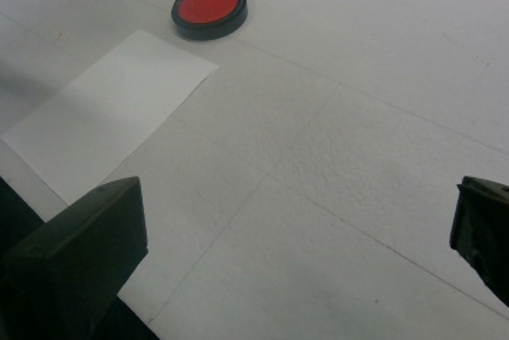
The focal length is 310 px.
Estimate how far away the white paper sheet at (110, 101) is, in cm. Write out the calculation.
Actual size ≈ 14.7 cm
Opposite edges: (36, 173), (170, 45)
Apparent size = √((170 − 36)² + (173 − 45)²) = 185 px
Distance from the camera = focal length × actual size ÷ apparent size = 310 × 14.7 ÷ 185 = 24.6 cm
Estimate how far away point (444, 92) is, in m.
0.216
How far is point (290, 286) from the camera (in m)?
0.165
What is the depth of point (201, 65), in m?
0.256
